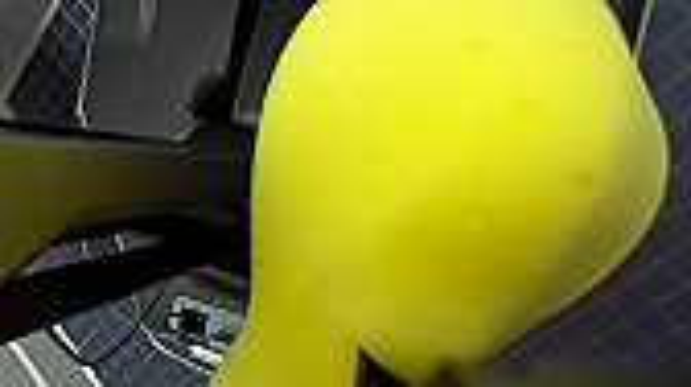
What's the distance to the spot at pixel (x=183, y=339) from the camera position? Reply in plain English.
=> Depth: 0.427m.
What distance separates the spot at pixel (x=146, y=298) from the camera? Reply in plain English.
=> 0.473m, roughly.
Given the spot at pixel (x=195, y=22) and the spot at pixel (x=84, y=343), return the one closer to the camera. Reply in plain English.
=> the spot at pixel (x=195, y=22)
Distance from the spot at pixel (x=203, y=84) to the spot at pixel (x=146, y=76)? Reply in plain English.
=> Just about 0.102m.
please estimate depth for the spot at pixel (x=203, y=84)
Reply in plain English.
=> I'd say 0.440m.
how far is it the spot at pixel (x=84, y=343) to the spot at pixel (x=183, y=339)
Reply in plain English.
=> I'd say 0.785m.
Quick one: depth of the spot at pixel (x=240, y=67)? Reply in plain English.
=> The depth is 0.460m.
